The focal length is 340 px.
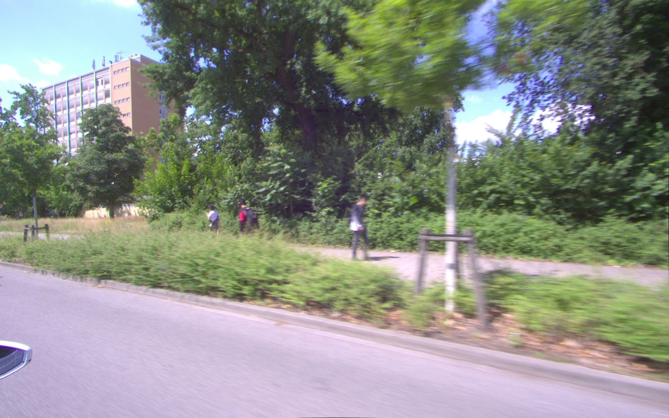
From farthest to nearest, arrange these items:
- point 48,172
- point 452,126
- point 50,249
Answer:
point 48,172
point 50,249
point 452,126

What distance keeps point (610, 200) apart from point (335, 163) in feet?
30.6

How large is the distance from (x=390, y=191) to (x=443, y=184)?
2.03 metres

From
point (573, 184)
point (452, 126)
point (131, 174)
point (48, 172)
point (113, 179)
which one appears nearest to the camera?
point (452, 126)

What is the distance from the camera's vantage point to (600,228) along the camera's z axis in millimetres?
8797

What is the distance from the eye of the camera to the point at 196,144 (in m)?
31.2

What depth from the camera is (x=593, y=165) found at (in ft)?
32.0

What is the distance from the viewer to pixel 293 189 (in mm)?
13895

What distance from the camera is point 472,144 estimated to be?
11.5 metres

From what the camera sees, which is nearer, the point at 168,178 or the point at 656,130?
the point at 656,130

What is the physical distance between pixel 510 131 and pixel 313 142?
918 centimetres

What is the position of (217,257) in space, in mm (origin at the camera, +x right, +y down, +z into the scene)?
(-2188, 756, 6369)

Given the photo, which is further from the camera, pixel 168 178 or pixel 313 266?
pixel 168 178

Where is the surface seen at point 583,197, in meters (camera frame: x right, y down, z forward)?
(6.46, -0.44, 8.89)

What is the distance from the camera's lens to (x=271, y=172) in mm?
15530

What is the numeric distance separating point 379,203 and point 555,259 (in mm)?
5492

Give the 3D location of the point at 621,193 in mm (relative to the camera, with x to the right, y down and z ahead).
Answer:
(7663, -571, 9144)

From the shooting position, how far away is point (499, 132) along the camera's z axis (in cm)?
1035

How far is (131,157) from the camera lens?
3202cm

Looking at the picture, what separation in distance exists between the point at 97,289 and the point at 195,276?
273 cm

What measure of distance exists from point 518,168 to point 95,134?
35524 mm

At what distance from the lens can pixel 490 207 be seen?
10.8m
